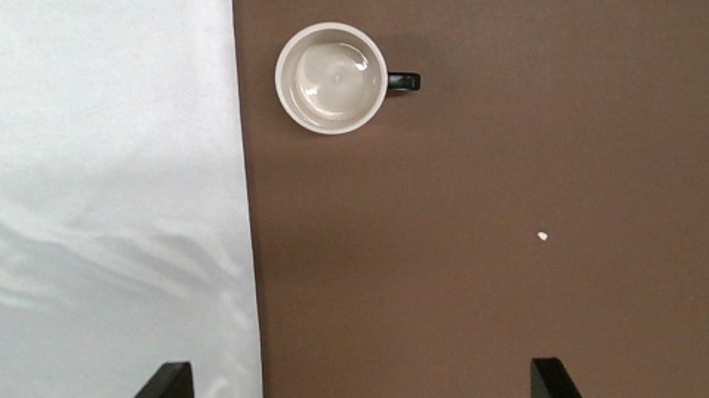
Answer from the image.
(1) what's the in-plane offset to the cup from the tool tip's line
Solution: Aligning the claw with the cup in the gripper's frame takes 53 millimeters left and 91 millimeters up.
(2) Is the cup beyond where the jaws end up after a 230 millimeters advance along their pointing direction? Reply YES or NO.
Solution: YES
